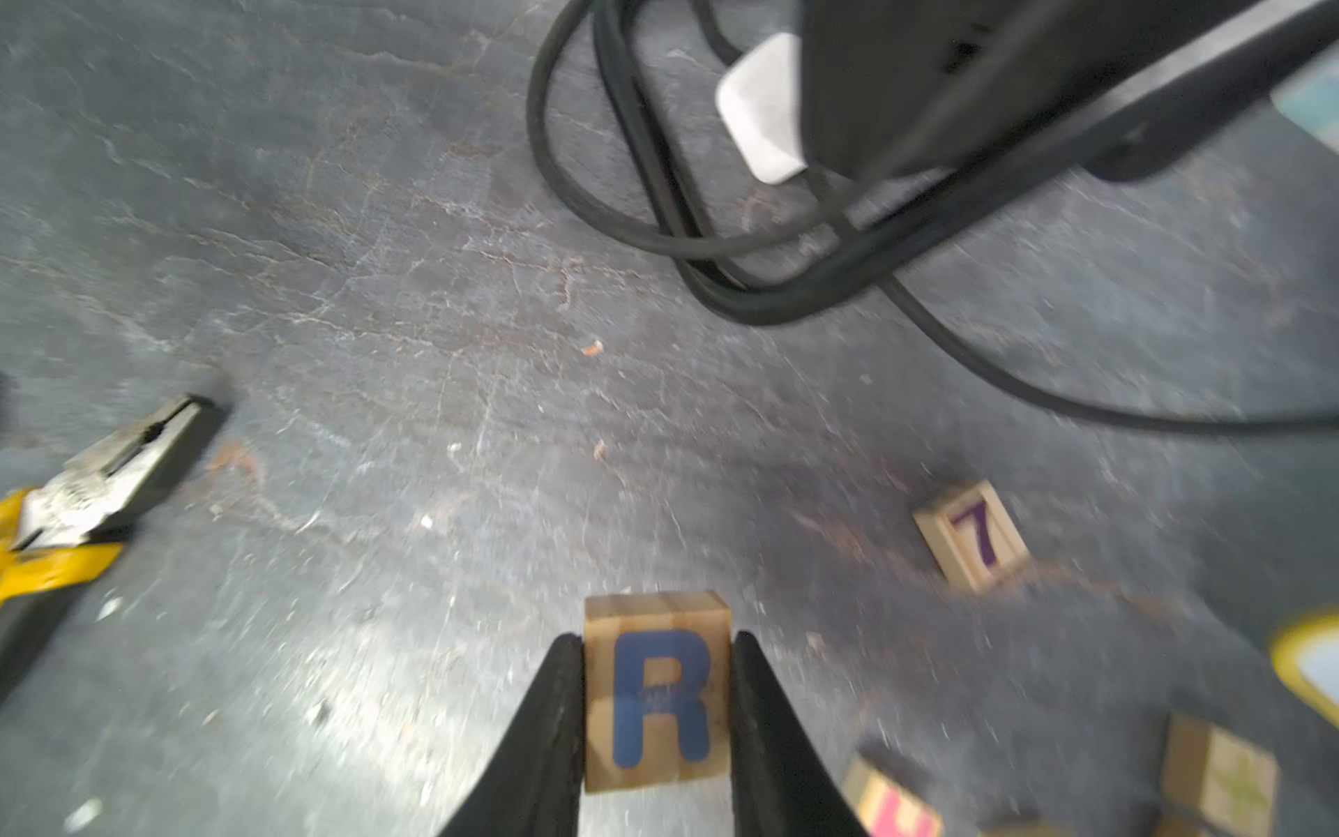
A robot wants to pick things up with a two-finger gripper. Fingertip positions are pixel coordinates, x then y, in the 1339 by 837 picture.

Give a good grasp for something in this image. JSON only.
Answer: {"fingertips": [[913, 565], [1006, 502]]}

